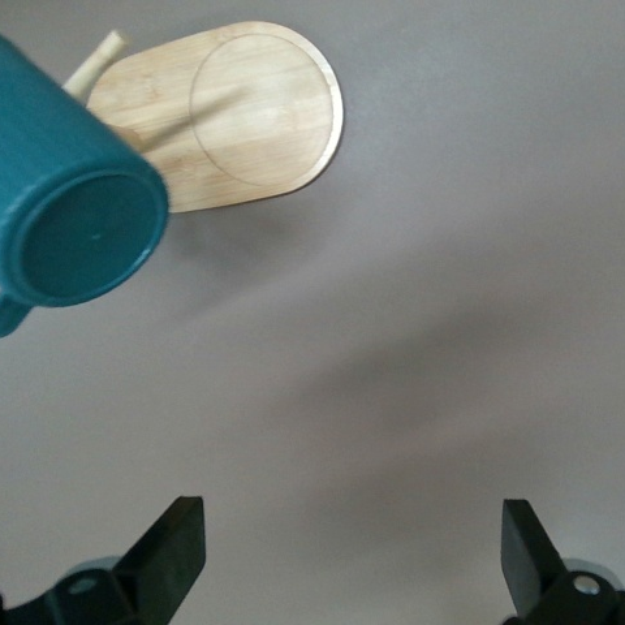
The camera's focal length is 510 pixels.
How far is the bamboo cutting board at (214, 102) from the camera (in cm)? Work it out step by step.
Actual size ≈ 13.7 cm
Opposite edges: (196, 34), (241, 202)
Apparent size = √((241 − 196)² + (202 − 34)²) = 174 px
Distance from the camera = focal length × actual size ÷ apparent size = 510 × 13.7 ÷ 174 = 40.2 cm
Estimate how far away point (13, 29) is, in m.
0.412
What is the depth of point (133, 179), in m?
0.210
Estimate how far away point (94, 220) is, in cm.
20.7
